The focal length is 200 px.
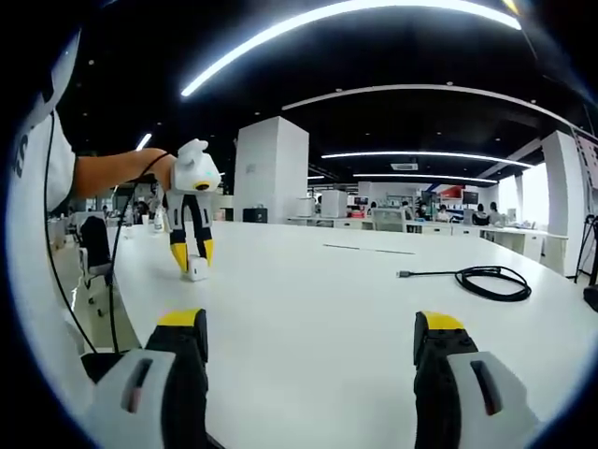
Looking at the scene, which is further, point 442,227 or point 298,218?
point 298,218

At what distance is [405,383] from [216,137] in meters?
4.932

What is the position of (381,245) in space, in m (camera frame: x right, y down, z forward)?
(0.245, 0.061, 0.645)

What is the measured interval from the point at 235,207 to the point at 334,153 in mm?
2938

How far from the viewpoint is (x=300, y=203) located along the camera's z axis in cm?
318.0

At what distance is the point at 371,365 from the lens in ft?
0.401

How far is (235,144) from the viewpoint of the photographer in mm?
4009

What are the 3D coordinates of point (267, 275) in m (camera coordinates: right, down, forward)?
(-0.077, 0.086, 0.344)

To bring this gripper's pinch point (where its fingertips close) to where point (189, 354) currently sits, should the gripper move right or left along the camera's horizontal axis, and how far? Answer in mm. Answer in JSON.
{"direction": "left", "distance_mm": 63}

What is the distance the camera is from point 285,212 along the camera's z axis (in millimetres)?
3454

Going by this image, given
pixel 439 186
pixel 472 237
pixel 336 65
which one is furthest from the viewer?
pixel 439 186

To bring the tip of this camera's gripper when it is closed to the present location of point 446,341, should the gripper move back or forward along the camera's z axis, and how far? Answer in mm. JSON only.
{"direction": "back", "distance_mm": 63}

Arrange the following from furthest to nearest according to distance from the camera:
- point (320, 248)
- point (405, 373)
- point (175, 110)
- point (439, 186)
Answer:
point (439, 186)
point (175, 110)
point (320, 248)
point (405, 373)

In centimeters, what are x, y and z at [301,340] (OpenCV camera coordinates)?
(-0.8, 10.4, 16.0)

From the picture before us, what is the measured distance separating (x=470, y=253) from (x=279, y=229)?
3.068 ft

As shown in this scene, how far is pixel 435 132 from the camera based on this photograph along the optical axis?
321.2cm

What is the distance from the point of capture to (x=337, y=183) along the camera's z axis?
17.599 feet

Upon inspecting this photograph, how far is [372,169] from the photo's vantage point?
206.01 inches

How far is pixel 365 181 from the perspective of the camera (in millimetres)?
5397

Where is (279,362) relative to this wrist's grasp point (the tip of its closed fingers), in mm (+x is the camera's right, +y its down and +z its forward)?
(-35, 51, 1)

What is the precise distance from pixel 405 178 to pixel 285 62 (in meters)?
4.596

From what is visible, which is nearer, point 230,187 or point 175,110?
point 175,110

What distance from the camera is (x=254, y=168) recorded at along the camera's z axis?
338.4cm

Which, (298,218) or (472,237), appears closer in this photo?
(472,237)

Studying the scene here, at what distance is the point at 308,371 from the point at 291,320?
81 mm

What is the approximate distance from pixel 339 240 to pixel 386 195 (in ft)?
17.565

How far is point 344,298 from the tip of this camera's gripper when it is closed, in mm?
135
